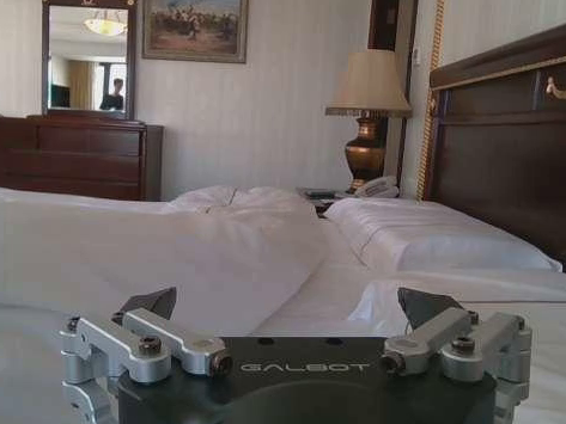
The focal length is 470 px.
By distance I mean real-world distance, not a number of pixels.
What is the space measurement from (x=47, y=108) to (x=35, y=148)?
1.760ft

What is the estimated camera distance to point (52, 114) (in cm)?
352.7

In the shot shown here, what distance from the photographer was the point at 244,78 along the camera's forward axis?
3.569m

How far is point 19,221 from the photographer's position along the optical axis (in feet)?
1.352

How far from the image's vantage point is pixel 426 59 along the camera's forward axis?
2171 millimetres

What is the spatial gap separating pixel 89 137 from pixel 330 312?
2735 millimetres

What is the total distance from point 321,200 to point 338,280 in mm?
1098

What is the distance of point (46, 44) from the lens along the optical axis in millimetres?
3423

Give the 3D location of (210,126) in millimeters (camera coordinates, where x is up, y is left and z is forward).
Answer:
(675, 571, 3627)

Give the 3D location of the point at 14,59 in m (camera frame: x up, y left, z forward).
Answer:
(1.188, 2.079, 3.489)

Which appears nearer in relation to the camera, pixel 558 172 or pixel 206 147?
pixel 558 172

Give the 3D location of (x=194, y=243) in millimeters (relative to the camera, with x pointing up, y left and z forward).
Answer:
(-34, 99, 522)

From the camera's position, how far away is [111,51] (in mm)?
3461

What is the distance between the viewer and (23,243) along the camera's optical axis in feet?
1.307

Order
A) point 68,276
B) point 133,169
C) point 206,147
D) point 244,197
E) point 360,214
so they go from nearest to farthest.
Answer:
point 68,276 → point 360,214 → point 244,197 → point 133,169 → point 206,147

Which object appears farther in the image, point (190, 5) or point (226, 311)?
point (190, 5)

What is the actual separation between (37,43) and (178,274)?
12.241ft

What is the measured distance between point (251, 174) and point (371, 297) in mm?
2930

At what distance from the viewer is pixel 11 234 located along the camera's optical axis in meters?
0.398

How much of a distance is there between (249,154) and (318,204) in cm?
175.3

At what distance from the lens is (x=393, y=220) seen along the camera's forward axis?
135.3 cm

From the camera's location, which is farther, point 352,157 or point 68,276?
point 352,157

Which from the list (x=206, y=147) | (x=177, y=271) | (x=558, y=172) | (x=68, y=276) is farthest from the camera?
(x=206, y=147)
